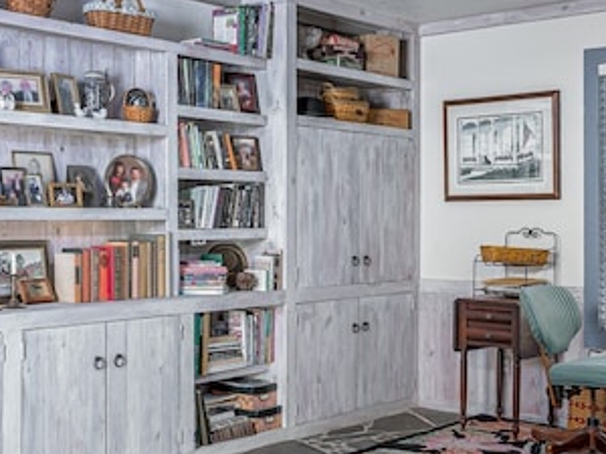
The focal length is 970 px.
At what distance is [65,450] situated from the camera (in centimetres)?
441

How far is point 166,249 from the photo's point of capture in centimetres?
502

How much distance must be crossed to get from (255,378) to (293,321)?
1.29 ft

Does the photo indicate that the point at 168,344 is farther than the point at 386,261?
No

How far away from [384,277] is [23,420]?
8.90 feet

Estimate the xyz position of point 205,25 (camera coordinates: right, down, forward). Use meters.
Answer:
(-0.57, -1.18, 5.69)

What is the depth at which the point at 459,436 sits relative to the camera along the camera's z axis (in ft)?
18.2

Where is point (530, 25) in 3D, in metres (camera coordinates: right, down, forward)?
(1.41, -1.25, 6.02)

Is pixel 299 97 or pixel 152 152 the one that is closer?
pixel 152 152

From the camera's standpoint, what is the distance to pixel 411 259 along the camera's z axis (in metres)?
6.46

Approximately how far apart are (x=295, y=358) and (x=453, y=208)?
1577 millimetres

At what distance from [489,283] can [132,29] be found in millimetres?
2517

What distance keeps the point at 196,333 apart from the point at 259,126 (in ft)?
4.27

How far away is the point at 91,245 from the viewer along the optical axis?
502 centimetres

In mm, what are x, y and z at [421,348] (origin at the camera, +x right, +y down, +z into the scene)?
(796, 816, 6486)

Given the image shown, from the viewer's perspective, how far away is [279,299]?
5520mm

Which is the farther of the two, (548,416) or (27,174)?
(548,416)

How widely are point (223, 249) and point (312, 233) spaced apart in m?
0.54

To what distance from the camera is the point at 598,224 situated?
5.70m

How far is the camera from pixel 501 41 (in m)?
6.16

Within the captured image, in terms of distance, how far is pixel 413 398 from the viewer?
6.46m
